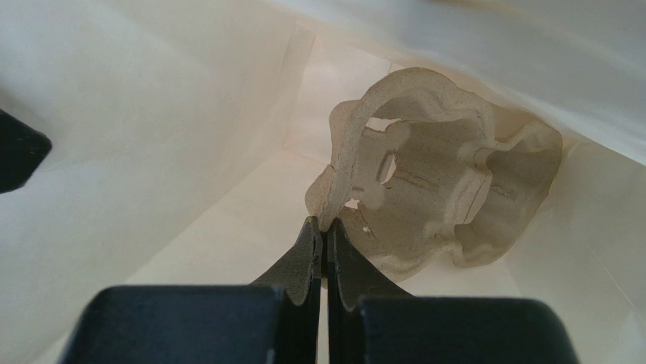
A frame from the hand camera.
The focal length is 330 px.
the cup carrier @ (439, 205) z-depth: 17 cm
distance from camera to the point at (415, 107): 14 cm
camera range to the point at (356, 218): 16 cm
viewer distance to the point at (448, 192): 17 cm
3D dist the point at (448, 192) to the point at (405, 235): 3 cm
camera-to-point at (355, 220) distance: 16 cm
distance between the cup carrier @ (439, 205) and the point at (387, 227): 3 cm
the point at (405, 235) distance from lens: 17 cm
